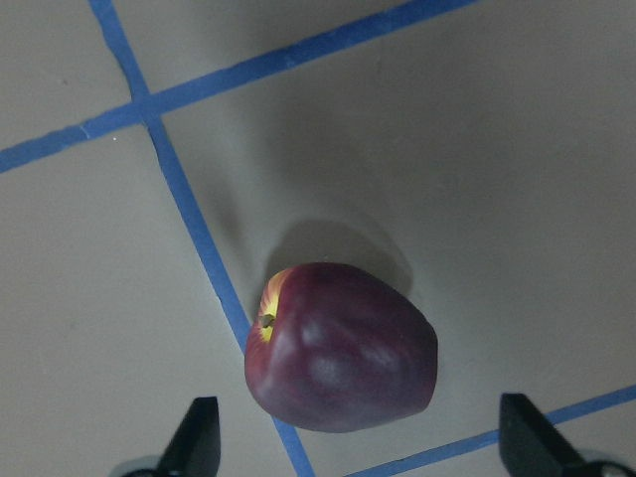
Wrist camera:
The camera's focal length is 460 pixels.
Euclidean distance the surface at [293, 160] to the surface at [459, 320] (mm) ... 121
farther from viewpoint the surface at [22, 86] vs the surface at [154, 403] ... surface at [154, 403]
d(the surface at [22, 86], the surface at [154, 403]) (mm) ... 169
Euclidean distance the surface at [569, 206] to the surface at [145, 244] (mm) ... 211
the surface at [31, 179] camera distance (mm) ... 216
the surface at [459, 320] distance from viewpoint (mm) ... 244
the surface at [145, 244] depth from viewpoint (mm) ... 226
